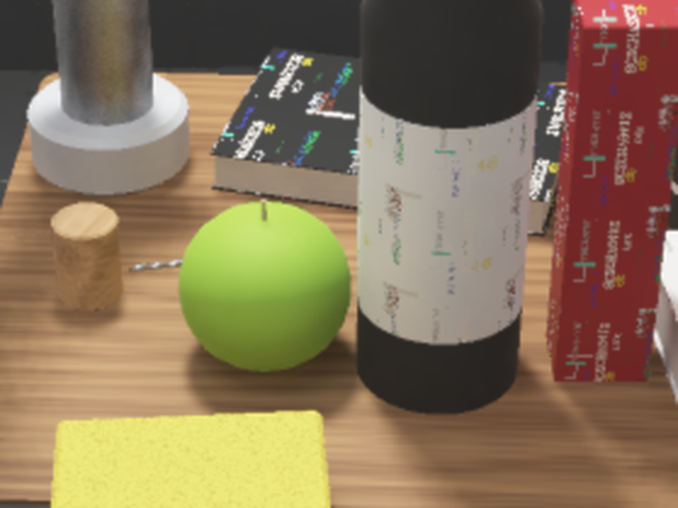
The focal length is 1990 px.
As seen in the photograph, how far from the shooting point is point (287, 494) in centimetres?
79.9

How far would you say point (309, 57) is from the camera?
3.723 ft

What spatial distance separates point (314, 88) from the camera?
110.4 centimetres

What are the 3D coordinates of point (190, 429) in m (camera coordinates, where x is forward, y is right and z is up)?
(0.834, -0.062, -0.073)

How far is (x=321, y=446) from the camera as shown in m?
0.826

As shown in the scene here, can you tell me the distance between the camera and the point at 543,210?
3.330 feet

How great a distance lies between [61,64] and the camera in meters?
1.036

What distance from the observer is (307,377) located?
36.30 inches

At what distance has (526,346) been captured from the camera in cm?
94.3

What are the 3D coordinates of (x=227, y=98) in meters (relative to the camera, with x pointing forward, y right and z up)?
(1.139, -0.064, 0.089)

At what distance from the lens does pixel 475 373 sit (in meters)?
0.890

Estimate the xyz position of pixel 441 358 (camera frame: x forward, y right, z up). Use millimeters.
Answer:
(882, 45, -46)
